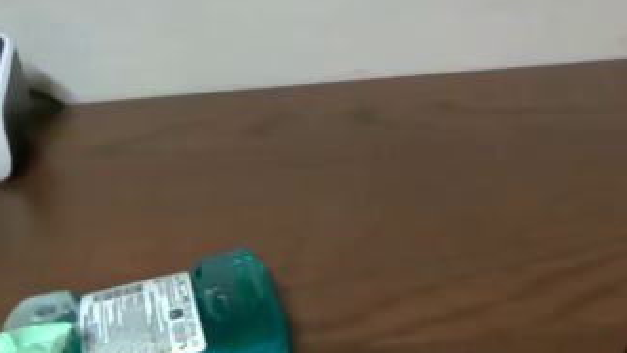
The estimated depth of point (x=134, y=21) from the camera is 54.8cm.
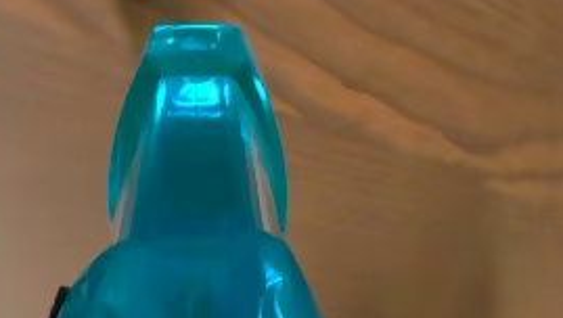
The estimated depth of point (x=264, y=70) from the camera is 27.6cm.
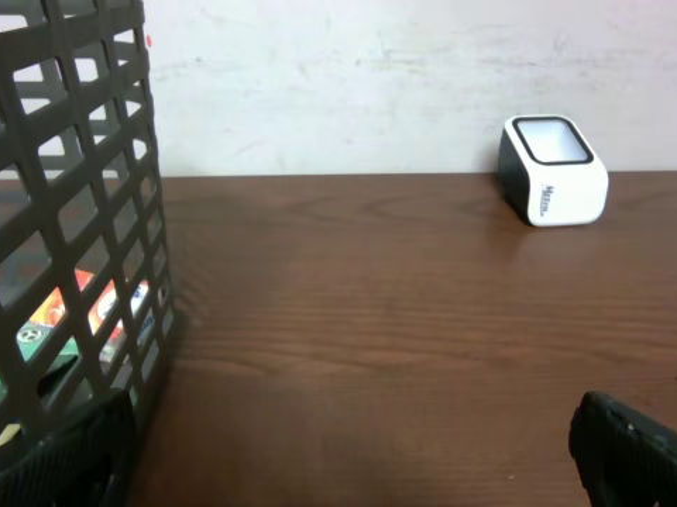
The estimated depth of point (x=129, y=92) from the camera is 22.5cm.
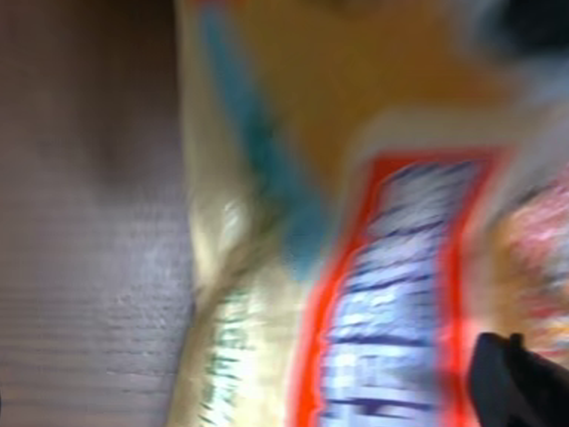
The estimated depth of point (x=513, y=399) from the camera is 8.8cm.
